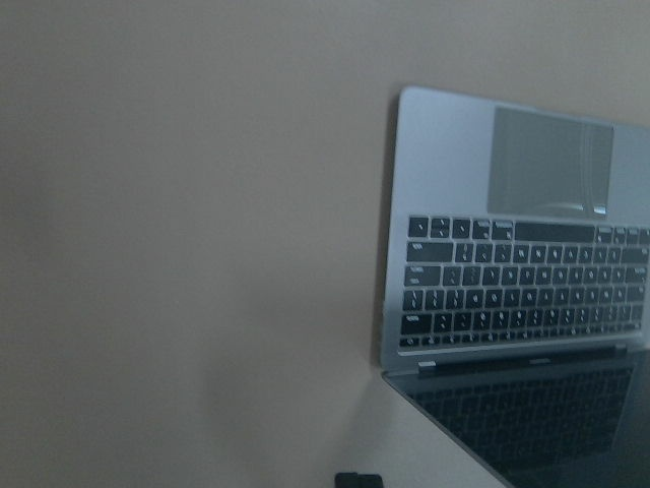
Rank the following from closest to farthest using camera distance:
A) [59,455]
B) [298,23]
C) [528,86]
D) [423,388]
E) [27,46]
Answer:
[27,46] → [59,455] → [298,23] → [423,388] → [528,86]

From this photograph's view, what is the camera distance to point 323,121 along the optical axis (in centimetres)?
32.4

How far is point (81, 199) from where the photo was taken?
27.2 cm

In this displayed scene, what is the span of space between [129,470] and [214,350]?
8.9 cm

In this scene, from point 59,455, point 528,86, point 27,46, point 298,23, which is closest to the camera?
point 27,46

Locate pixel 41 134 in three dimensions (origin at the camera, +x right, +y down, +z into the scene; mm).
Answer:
(-158, -62, 261)

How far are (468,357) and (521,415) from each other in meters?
0.080

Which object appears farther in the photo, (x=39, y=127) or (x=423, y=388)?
(x=423, y=388)

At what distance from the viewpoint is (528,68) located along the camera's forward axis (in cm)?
38.8

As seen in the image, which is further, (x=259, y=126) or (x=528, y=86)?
(x=528, y=86)

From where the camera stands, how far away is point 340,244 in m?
0.337

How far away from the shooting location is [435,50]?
353mm

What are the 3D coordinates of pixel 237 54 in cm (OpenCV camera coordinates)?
(-5.6, -12.1, 29.8)

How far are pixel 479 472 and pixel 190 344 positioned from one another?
10.92 inches

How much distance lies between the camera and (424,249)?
354 millimetres

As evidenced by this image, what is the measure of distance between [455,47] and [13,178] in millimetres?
310

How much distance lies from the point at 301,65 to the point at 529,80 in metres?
0.200

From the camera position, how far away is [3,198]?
0.257 m

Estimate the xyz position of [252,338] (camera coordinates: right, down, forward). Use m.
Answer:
(-0.049, 0.061, 0.318)

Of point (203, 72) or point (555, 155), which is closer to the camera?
point (203, 72)

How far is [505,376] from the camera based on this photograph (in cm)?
36.8

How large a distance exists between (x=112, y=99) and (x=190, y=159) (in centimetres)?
5.4

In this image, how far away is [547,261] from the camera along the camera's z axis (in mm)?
402
